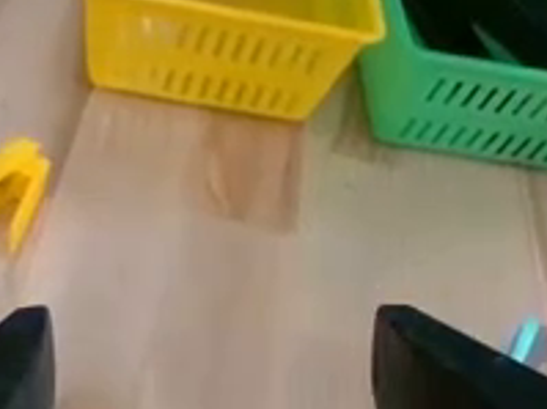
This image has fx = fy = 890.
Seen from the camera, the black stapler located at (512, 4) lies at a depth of 0.39 m.
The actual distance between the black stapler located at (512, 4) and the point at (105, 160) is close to 0.19 m.
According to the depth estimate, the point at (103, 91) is 0.34 m from the camera.
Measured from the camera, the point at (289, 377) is 0.28 m away.
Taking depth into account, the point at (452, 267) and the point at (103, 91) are 0.15 m apart.
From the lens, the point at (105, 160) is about 0.32 m away.
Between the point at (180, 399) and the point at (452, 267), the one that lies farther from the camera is the point at (452, 267).
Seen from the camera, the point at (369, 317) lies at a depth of 0.31 m.
